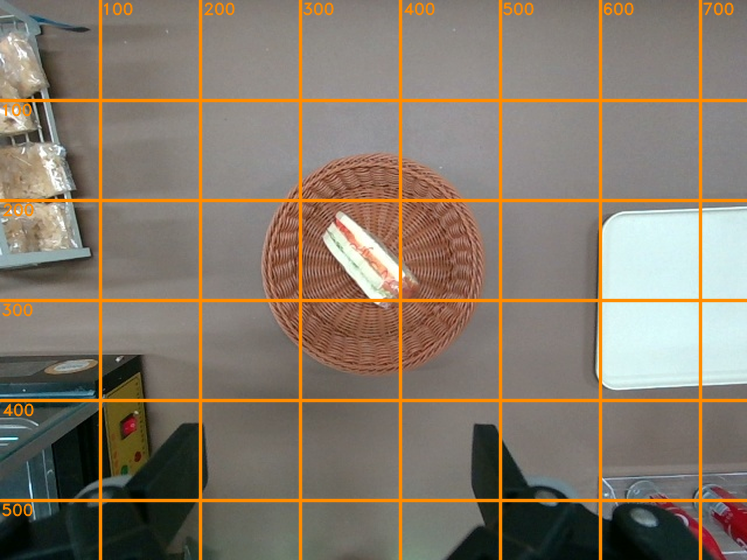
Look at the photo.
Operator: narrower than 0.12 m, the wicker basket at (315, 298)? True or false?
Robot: false
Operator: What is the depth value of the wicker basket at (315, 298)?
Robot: roughly 0.613 m
